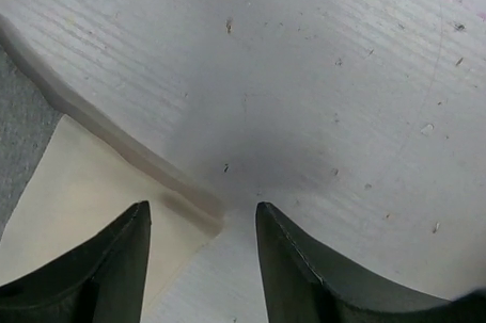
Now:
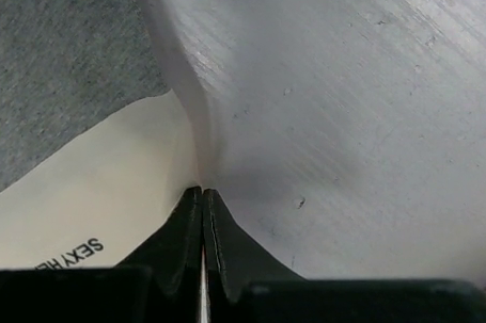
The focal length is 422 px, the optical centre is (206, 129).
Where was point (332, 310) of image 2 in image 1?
on the gripper
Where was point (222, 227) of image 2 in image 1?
on the gripper
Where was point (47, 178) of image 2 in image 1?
hidden
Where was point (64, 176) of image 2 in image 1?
hidden
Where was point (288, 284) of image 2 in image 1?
on the gripper
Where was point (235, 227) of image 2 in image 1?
on the gripper
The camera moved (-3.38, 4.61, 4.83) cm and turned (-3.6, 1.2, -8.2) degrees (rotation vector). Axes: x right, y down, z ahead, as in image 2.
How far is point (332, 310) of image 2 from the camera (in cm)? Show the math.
Match in image 1: it moves with the camera, so can't triangulate
Estimated depth ~ 3.2 cm
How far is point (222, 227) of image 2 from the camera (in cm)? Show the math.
Match in image 1: it moves with the camera, so can't triangulate
Estimated depth ~ 11.3 cm
